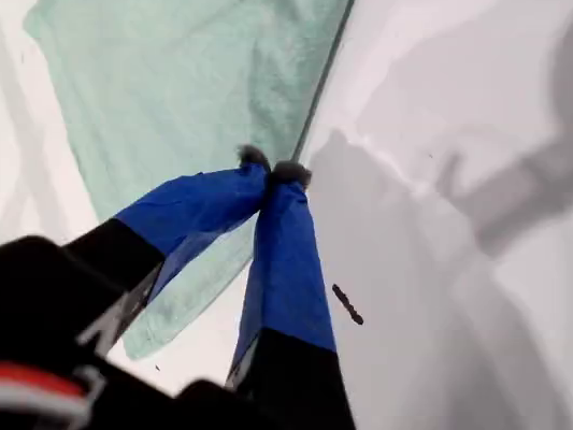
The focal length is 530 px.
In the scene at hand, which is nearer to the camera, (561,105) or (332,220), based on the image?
(561,105)

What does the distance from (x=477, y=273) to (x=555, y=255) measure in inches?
1.05

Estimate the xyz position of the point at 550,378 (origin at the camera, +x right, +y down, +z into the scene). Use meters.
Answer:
(0.088, 0.055, 0.180)

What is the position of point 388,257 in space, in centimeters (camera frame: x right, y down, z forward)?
(4.2, 1.8, 21.9)

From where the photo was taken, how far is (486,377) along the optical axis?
194 millimetres

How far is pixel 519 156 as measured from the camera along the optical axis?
0.608ft

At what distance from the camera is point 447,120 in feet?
0.663

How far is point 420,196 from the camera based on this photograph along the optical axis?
0.209 metres

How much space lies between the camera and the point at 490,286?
0.633ft

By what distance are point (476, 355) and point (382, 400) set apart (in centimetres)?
4.7

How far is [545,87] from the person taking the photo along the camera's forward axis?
0.588ft

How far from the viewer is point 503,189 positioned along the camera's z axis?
0.621 ft

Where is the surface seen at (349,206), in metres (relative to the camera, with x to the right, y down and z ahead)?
(0.028, -0.003, 0.232)

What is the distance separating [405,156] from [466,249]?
0.143ft

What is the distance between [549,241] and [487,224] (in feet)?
0.069

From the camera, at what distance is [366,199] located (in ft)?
0.742

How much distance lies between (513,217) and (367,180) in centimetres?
6.1

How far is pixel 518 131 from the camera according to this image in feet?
0.607

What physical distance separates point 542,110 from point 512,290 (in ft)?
0.203
